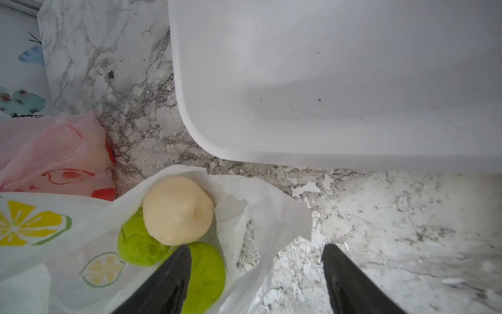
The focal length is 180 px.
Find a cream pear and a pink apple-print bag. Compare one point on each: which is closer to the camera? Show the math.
Cream pear: pixel (177, 210), depth ≈ 16.5 cm
Pink apple-print bag: pixel (54, 152), depth ≈ 25.0 cm
Compare the depths: 16.5 < 25.0
Closer: cream pear
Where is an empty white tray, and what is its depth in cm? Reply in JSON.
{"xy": [326, 81], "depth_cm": 15.2}
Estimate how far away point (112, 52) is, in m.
0.303
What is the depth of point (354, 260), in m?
0.157
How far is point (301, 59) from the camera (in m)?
0.159
